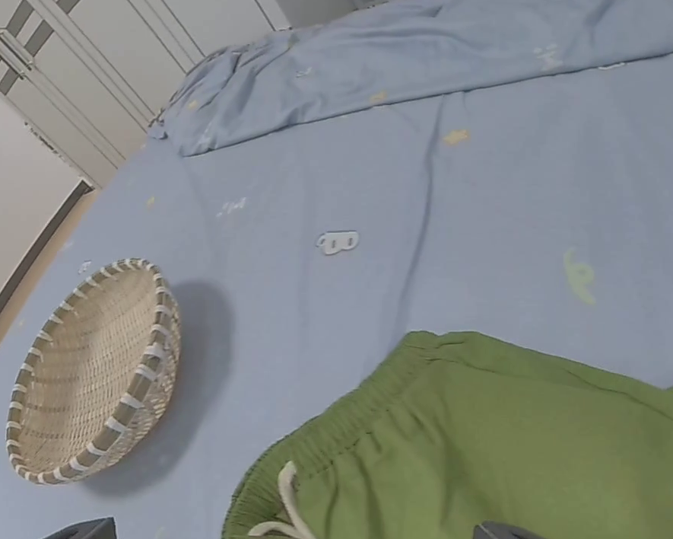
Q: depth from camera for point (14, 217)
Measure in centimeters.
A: Somewhere near 257.3 centimeters.
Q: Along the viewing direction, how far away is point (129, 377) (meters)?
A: Looks like 0.437 meters.
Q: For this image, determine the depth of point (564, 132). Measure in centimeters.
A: Maybe 38.3 centimeters.
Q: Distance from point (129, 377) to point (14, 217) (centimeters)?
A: That's roughly 319.8 centimeters.
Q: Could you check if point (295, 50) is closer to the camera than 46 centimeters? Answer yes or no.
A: No.
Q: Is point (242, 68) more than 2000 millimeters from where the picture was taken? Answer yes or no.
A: No.
